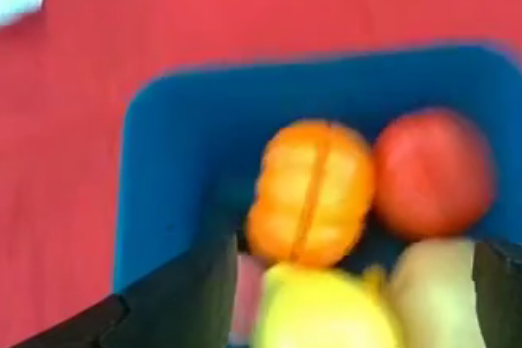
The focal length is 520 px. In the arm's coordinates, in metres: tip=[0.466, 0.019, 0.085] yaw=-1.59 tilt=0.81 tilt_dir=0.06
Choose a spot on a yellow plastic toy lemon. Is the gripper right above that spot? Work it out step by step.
Yellow plastic toy lemon: pixel (329, 342)
Going straight down, the gripper lands at: (358, 301)
Gap right in the picture ≈ -0.008 m
Gap up in the picture ≈ -0.012 m
Picture right, in the arm's axes = (cos(yaw), sin(yaw)) = (cos(-1.59), sin(-1.59)) = (-0.019, -1.000)
Picture up, in the arm's axes = (-sin(yaw), cos(yaw)) = (1.000, -0.019)
Move = gap right × picture right + gap up × picture up = -0.008 × (-0.019, -1.000) + (-0.012) × (1.000, -0.019) = (-0.012, 0.008) m
Goal = tip + move = (0.466, 0.019) + (-0.012, 0.008) = (0.454, 0.027) m
Distance to move = √((-0.012)² + 0.008²) = 0.014 m
Lined up (within 0.02 m)? 0.014 < 0.02, so yes
